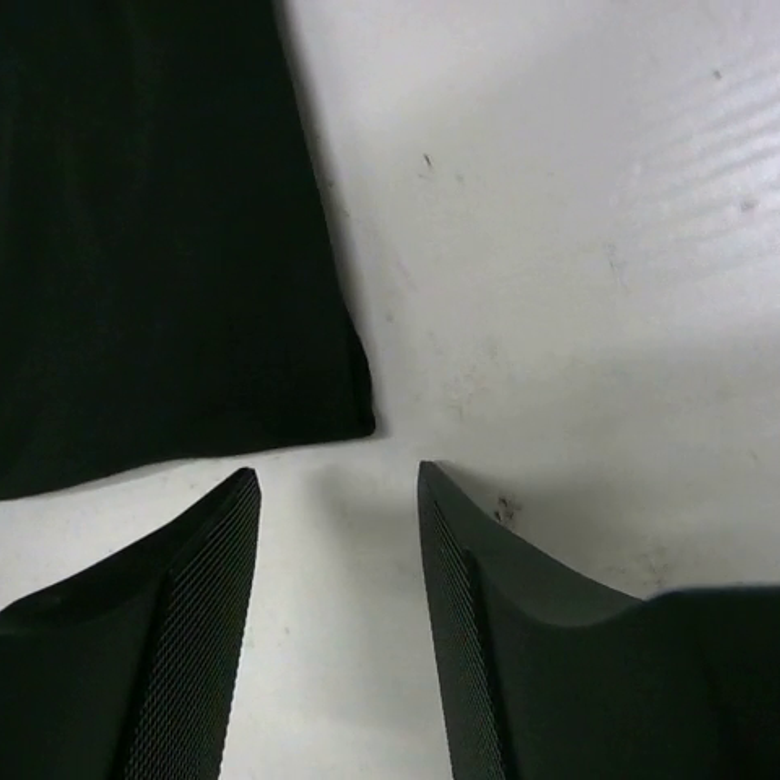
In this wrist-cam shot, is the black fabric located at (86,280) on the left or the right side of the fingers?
Left.
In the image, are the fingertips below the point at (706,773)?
No.
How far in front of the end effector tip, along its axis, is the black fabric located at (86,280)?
About 94 millimetres.
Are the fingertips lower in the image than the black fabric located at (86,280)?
Yes.
